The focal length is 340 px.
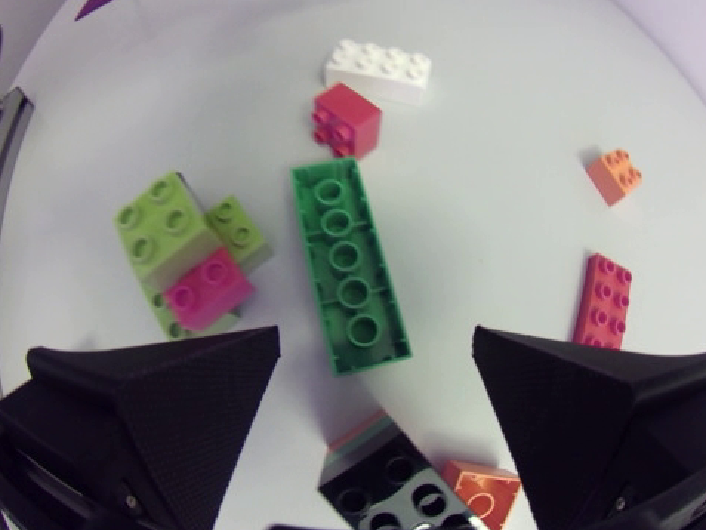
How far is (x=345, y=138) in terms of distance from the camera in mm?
156

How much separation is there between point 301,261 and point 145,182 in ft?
0.37

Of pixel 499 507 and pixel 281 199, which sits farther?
pixel 281 199

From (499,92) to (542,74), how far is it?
6.3 centimetres

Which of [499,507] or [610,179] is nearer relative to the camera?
[499,507]

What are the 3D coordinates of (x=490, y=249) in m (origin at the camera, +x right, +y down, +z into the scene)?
(0.072, -0.008, 0.166)

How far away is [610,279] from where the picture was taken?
152mm

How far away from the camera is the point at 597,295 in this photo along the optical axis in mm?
149

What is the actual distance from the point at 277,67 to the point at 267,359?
0.648 feet

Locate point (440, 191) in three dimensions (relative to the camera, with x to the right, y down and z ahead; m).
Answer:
(0.047, -0.040, 0.176)

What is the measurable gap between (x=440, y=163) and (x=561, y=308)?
10.7 centimetres

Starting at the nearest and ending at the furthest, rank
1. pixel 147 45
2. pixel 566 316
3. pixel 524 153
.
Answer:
pixel 566 316
pixel 524 153
pixel 147 45

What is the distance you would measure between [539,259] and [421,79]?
128 mm

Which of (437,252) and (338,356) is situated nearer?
(338,356)

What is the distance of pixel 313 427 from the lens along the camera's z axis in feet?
0.45

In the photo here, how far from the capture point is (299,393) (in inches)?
5.62

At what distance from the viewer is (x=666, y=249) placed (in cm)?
17.0

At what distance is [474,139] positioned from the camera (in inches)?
7.42

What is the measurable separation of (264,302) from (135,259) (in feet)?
0.22

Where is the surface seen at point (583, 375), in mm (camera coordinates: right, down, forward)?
(45, 23, 52)

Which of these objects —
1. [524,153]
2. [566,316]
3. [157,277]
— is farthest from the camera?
[524,153]

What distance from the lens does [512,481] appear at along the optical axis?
11.1cm

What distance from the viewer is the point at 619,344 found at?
5.54 inches
